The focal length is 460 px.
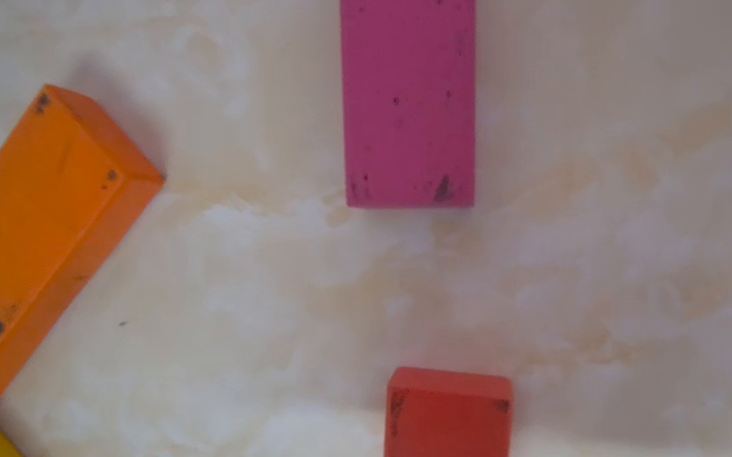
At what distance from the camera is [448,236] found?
11.5cm

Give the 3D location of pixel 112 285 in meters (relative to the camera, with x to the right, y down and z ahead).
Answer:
(-0.070, 0.016, 0.137)

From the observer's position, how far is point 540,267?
0.109 meters

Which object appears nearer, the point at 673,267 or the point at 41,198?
the point at 673,267

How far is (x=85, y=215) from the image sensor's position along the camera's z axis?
122 mm

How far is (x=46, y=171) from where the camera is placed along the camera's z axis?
0.124 meters

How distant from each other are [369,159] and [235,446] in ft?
0.278

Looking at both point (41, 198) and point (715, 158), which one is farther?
point (41, 198)

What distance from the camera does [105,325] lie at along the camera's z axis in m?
0.138

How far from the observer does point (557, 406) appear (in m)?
0.108

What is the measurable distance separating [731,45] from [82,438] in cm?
19.6

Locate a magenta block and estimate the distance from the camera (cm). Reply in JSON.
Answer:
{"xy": [407, 48], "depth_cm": 10.3}

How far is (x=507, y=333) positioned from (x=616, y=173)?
4.4 cm

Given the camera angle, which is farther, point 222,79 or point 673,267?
point 222,79

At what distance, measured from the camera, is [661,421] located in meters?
0.102

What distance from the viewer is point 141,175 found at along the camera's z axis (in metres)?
0.124

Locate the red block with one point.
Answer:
(446, 452)

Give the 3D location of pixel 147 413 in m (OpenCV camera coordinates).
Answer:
(-0.062, 0.050, 0.135)

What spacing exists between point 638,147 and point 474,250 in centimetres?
4.4
